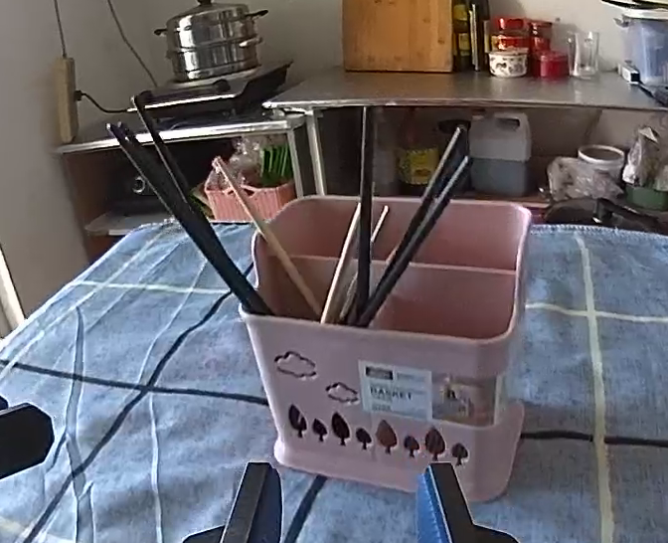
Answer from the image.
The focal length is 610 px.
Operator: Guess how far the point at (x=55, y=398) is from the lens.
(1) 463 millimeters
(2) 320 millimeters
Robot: (1)
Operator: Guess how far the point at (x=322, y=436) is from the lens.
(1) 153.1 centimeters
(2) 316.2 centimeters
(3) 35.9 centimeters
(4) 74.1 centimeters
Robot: (3)
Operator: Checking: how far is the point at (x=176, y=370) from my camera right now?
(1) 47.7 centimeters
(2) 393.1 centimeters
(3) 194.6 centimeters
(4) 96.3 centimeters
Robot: (1)
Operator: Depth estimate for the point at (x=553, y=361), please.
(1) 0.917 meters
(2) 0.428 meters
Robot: (2)
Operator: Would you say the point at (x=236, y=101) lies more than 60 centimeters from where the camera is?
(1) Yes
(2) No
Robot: (1)
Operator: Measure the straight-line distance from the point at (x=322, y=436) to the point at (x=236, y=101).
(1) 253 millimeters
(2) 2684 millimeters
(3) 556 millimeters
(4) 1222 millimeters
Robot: (4)
